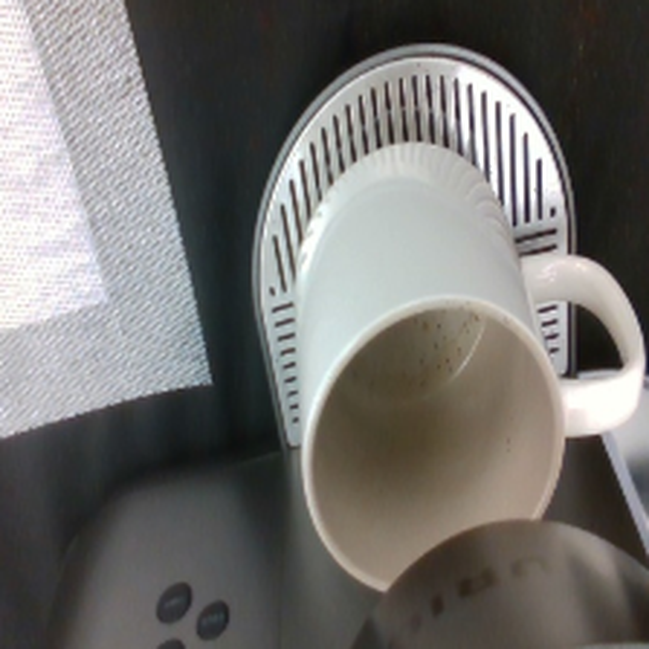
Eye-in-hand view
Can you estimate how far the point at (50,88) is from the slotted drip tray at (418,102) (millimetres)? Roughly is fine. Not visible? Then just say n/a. 162
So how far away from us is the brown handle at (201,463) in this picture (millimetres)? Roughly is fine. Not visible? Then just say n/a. n/a
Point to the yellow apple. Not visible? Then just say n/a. n/a
